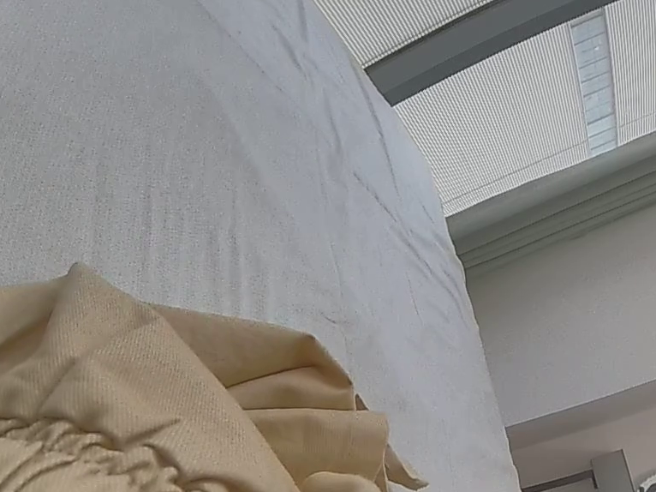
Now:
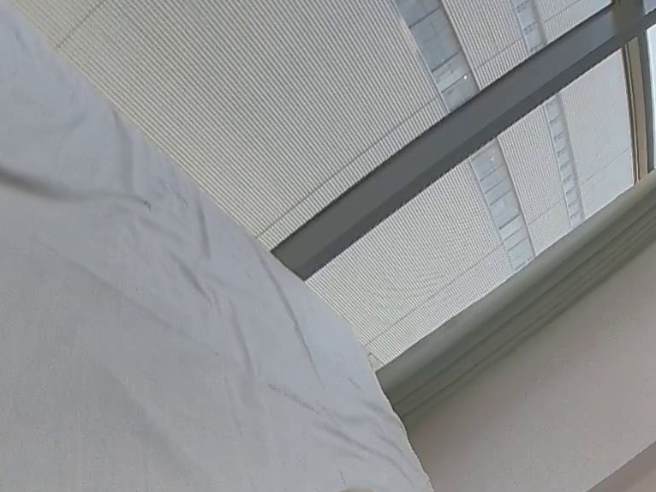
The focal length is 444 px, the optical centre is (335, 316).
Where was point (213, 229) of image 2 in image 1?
[310, 22]
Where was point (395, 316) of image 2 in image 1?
[471, 168]
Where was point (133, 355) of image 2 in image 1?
[231, 86]
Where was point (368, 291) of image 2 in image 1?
[450, 135]
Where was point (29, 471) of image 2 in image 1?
[117, 141]
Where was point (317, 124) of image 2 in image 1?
out of view
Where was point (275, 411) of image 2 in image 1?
[356, 199]
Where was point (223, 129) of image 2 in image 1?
out of view
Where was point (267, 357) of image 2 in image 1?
[353, 151]
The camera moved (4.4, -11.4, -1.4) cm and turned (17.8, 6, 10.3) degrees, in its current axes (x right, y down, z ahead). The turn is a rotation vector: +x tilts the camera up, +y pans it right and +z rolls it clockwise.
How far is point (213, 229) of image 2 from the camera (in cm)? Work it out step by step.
Match in image 1: (310, 22)
Lens distortion: too large to triangulate
Depth ≈ 98.7 cm
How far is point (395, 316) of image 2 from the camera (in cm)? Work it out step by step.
Match in image 1: (471, 168)
Lens distortion: too large to triangulate
Depth ≈ 187.4 cm
